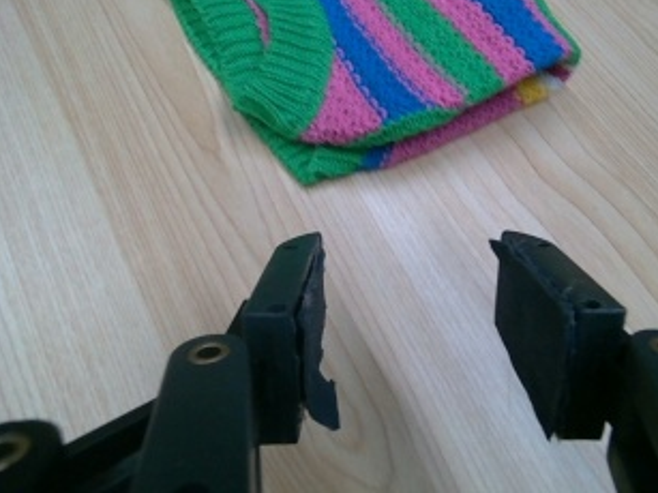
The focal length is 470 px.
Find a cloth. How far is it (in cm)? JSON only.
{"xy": [367, 67], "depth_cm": 16.6}
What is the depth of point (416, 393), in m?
0.14
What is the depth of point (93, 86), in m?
0.17
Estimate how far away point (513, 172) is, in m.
0.18
